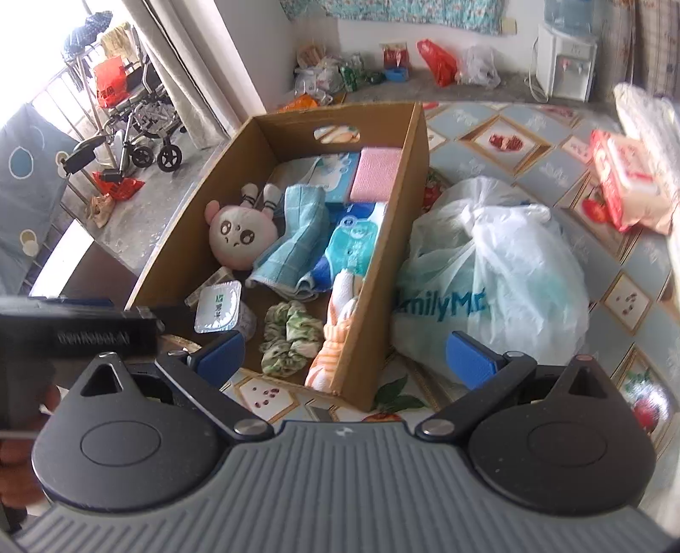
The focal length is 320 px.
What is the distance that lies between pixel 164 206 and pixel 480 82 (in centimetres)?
173.1

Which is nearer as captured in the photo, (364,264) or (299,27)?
(364,264)

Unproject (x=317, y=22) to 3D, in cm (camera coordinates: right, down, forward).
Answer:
(-15.9, -139.4, 145.6)

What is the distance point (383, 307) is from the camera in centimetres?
28.2

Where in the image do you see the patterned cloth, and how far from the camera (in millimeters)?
(480, 127), 492 millimeters

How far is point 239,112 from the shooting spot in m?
1.467

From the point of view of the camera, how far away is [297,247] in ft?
1.213

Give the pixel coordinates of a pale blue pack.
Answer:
[332,169]

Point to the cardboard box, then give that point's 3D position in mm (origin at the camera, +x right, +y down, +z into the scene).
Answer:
(384, 272), at (35, 9, 272)

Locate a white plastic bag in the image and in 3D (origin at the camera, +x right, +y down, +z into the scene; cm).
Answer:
(497, 272), at (13.1, 0.9, 24.8)

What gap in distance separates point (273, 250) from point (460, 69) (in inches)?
61.12

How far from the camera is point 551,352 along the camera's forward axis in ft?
0.707

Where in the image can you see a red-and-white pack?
(628,182)

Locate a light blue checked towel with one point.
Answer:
(297, 238)

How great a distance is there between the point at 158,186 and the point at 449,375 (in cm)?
177.3

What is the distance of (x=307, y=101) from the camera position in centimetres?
145.6

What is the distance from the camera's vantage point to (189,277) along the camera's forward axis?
394 mm

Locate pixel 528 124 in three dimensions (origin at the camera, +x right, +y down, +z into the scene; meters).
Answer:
(0.337, -0.251, 0.468)

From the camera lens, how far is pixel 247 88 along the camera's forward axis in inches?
53.13

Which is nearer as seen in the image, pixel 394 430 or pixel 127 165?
pixel 394 430

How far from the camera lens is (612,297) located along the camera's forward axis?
11.01 inches

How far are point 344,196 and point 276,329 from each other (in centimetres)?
20.3

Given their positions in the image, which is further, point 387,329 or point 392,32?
point 392,32
